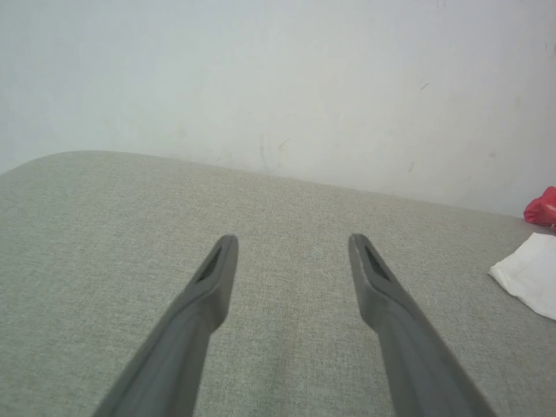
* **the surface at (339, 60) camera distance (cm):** 41.3
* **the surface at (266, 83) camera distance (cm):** 45.2
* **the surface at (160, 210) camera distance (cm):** 28.4
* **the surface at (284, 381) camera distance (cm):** 15.6
